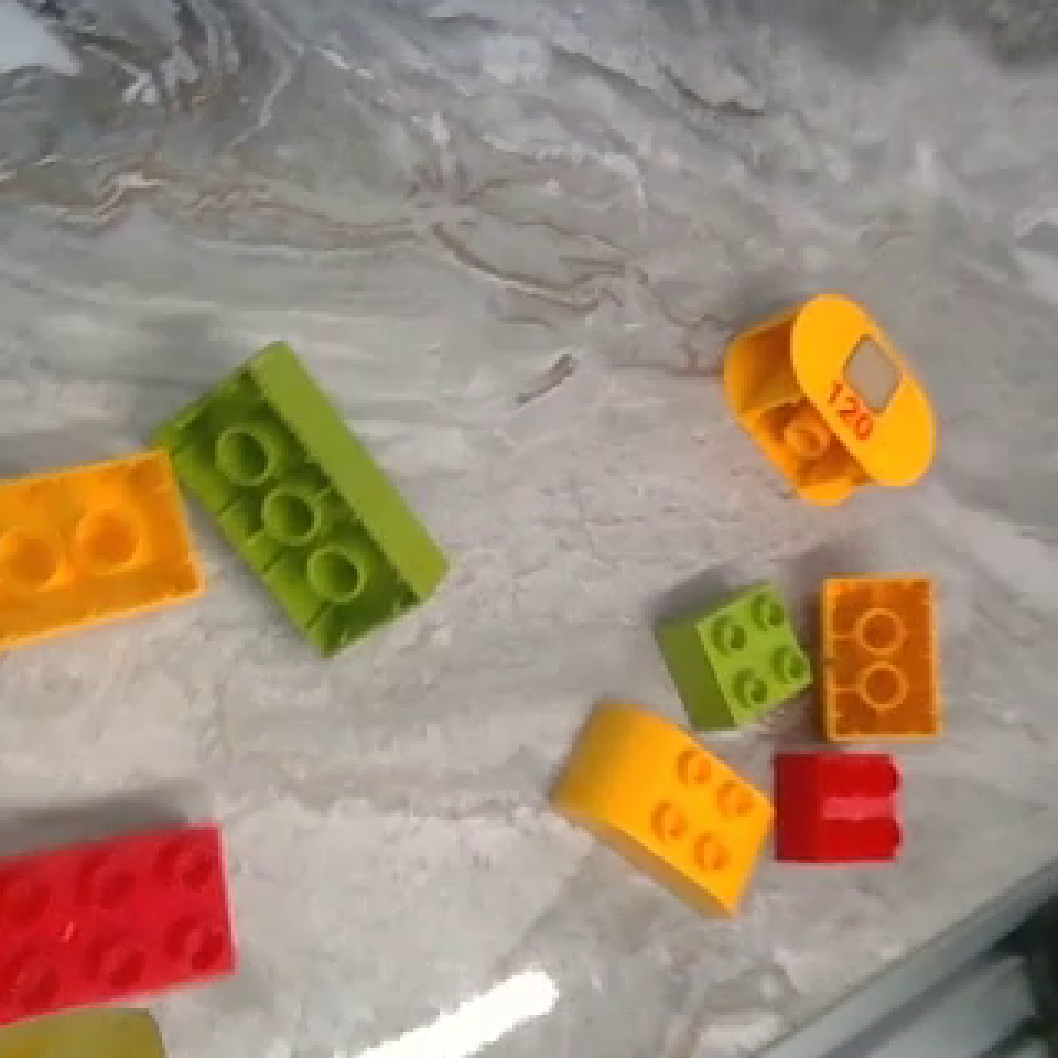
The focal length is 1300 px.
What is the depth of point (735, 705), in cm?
35.3
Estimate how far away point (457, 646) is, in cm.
32.8
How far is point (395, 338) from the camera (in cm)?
32.8
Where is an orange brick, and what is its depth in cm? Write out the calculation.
Pixel: (884, 692)
Opposite edges: (881, 576), (881, 738)
Apparent span = 738 - 576 = 162 px
Physical span ≈ 4.8 cm
Distance from the camera = focal length · physical span / apparent span = 1300 · 4.8 / 162 = 38.5 cm
